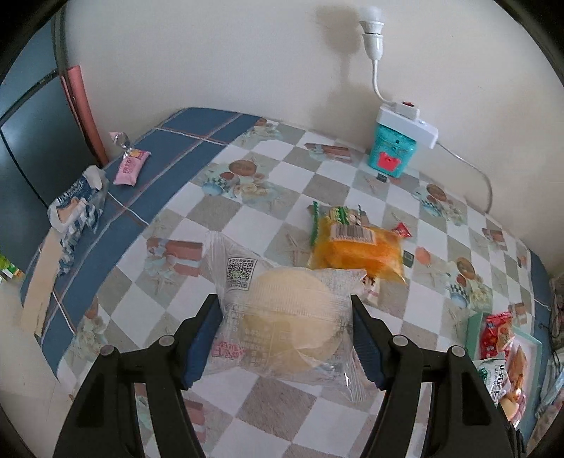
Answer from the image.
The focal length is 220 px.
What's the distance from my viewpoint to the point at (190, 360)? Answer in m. 0.065
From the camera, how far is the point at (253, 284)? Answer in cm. 10.2
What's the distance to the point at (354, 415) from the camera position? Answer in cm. 17.1
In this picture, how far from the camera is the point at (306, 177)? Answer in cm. 35.8
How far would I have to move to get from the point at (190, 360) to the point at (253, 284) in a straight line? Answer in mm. 47
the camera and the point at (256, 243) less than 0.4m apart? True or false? True
